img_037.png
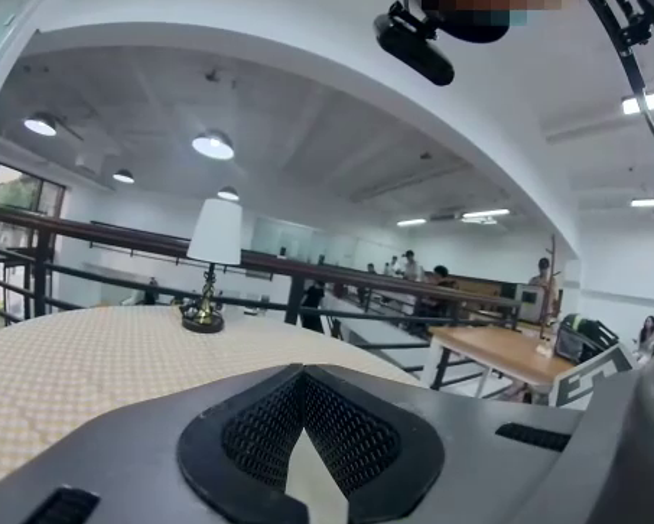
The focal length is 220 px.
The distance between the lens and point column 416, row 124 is 1365 millimeters.
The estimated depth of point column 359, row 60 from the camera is 997 millimeters.
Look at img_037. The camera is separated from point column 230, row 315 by 721 millimeters.
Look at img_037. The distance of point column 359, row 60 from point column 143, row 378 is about 1653 millimeters.
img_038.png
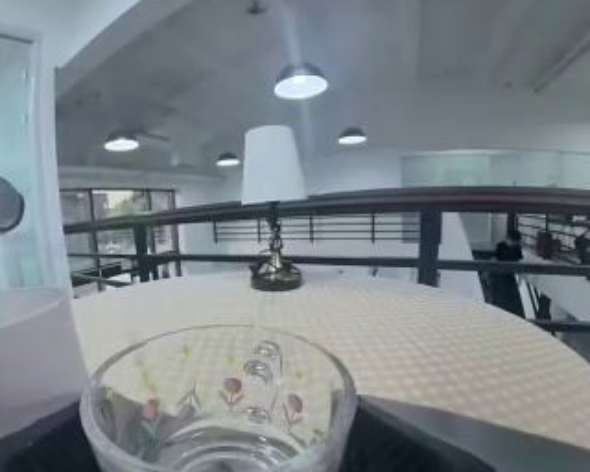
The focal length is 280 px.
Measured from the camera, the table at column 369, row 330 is 418 millimeters away.
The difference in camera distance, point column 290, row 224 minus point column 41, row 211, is 5227 millimeters.
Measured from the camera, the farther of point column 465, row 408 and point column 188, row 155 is point column 188, row 155.
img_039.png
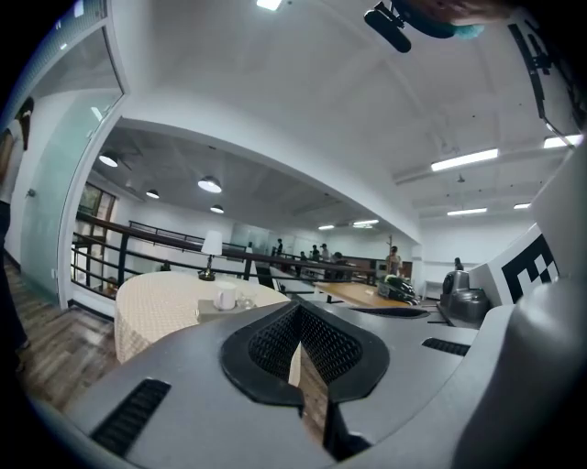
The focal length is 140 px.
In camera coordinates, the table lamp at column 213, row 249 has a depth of 896 millimeters.
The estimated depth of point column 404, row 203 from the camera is 3556 millimeters.
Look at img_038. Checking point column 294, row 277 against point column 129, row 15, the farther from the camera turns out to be point column 129, row 15.
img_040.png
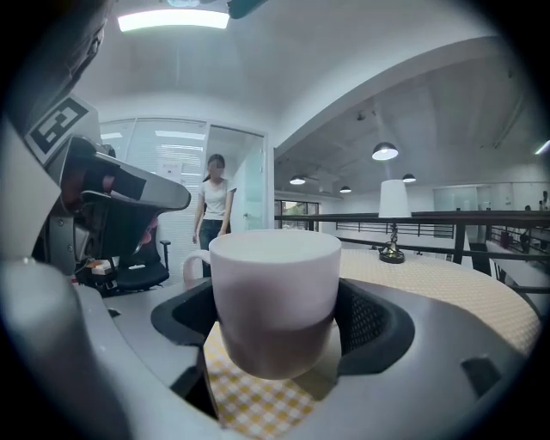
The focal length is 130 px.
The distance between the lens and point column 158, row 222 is 1233 millimeters.
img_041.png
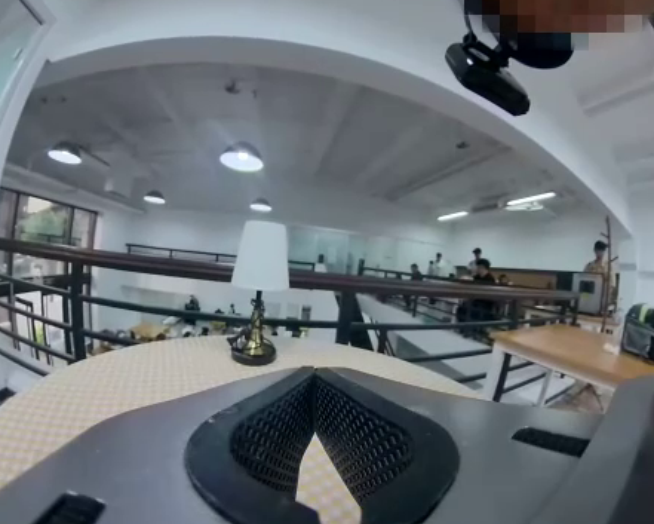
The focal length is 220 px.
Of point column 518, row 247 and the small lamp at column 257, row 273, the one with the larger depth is point column 518, row 247.
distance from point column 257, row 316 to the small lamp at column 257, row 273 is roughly 130 millimeters
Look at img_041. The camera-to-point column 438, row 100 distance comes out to 1125 millimeters.
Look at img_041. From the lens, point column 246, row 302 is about 5639 millimeters away.
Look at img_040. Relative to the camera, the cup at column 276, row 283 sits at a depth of 48 millimeters.
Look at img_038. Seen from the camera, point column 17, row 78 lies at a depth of 1101 millimeters.
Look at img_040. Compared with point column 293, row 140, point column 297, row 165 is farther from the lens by 2941 millimeters.
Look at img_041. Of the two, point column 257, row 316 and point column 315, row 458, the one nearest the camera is point column 315, row 458.
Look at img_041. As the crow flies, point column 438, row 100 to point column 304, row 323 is 1500 millimeters.
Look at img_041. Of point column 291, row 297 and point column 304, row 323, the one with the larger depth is point column 291, row 297.
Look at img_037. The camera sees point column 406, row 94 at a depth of 1121 millimeters.
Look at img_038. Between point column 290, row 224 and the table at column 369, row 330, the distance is 6071 millimeters.
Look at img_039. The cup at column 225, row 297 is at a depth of 434 millimeters.
